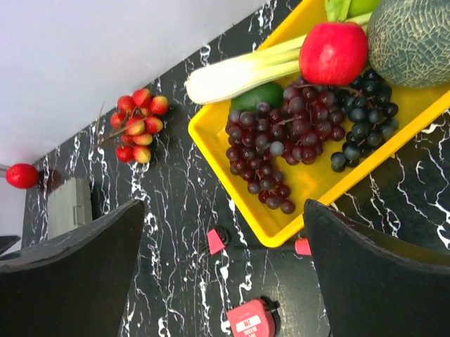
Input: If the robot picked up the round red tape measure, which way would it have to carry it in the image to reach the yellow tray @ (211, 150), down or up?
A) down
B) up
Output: B
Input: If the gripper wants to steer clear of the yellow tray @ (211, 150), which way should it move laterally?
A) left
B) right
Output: B
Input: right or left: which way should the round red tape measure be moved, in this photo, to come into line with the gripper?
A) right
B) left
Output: B
